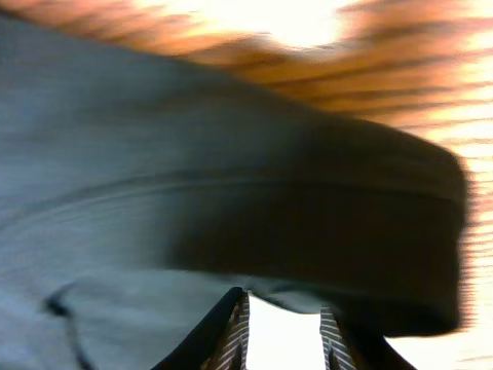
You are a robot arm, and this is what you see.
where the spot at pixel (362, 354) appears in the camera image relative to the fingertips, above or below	Below.
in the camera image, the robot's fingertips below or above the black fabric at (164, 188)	Below.
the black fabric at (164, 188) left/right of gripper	Left.
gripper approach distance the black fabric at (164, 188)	3.6 cm.
